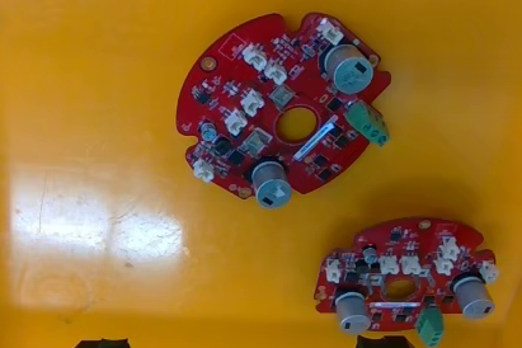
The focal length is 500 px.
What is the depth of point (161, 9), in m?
0.207
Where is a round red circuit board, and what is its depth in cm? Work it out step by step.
Position in the image: (255, 73)
Opposite edges: (215, 181), (346, 28)
Size in the image = √((346 − 215)² + (181 − 28)²) = 201 px
Actual size ≈ 9.0 cm
Distance from the camera = focal length × actual size ÷ size in the image = 500 × 9.0 ÷ 201 = 22.4 cm
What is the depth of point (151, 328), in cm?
28.1
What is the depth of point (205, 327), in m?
0.282
